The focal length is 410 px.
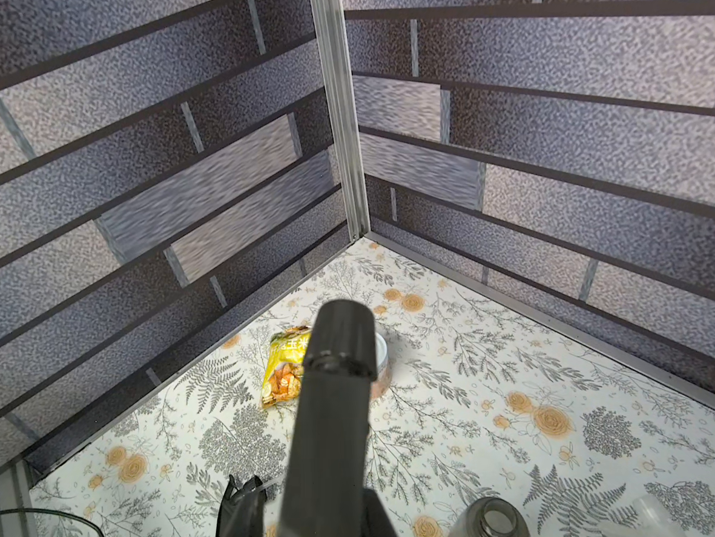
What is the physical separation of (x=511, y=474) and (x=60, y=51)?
0.694 meters

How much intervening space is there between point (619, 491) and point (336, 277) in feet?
1.619

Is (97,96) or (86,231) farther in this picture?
(86,231)

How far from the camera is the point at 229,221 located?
0.685 m

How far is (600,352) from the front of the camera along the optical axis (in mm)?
618

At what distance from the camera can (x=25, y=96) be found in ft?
1.392

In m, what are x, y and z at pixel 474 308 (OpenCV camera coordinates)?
(0.185, 0.062, 0.689)

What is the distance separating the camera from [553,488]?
18.90 inches

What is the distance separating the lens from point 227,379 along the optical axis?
63.2 cm

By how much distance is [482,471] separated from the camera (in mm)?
498

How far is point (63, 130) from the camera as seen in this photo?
461mm

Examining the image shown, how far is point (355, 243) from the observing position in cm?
86.6

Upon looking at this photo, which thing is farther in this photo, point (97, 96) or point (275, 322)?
point (275, 322)

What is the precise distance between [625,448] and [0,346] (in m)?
0.791

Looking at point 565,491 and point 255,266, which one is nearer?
point 565,491

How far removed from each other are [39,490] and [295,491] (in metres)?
0.688

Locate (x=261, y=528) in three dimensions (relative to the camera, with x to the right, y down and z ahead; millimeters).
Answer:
(-21, 53, 85)

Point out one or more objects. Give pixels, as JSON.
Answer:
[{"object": "black sprayer", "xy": [332, 419]}]
